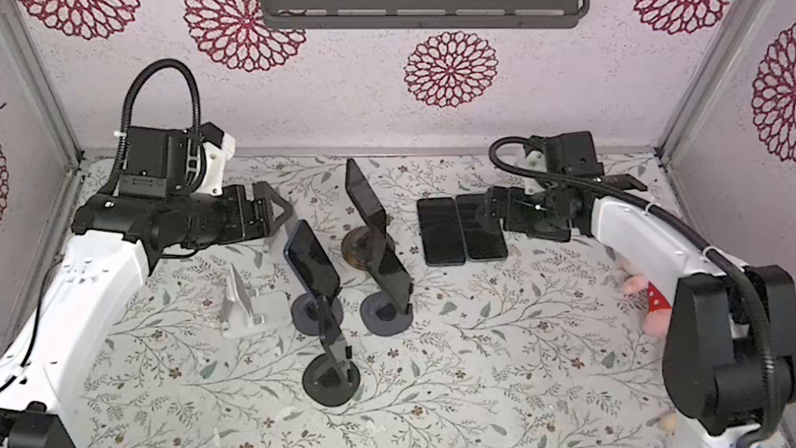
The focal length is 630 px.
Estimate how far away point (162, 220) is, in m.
0.603
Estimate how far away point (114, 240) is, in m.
0.560
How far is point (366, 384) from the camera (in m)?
0.932
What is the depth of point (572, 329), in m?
0.997
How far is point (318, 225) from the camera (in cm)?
112.6
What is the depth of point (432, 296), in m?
1.037
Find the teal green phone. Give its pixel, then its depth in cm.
(442, 240), 110.0 cm
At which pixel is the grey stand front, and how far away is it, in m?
(328, 379), 0.903 m
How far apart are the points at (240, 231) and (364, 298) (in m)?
0.366
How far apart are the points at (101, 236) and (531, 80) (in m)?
0.876
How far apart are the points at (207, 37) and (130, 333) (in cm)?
51.2
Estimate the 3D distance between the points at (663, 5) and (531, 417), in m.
0.706
